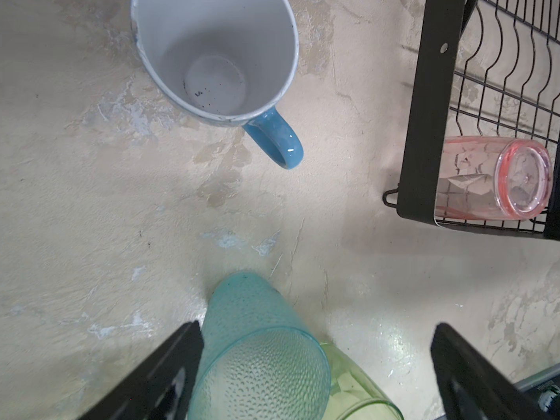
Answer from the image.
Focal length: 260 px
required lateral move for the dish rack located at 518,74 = Right
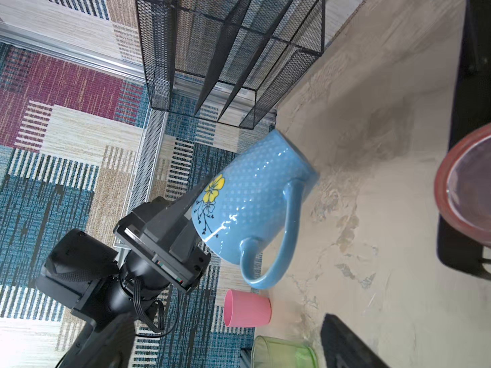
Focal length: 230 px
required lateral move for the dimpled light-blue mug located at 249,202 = Right
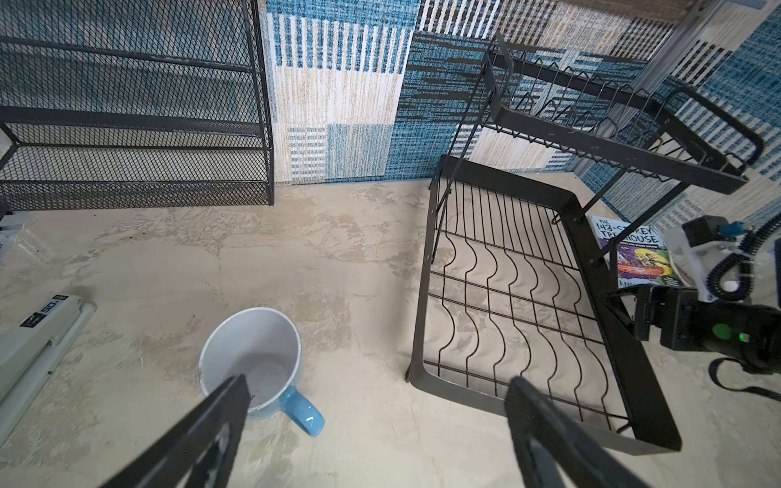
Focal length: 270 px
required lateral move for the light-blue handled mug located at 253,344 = Left
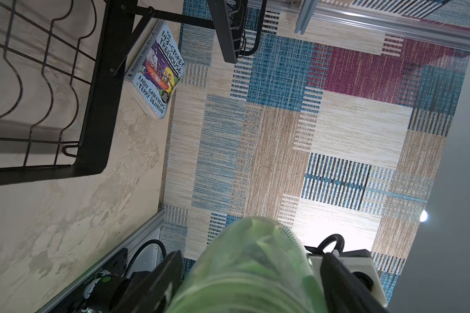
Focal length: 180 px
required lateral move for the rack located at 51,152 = Left
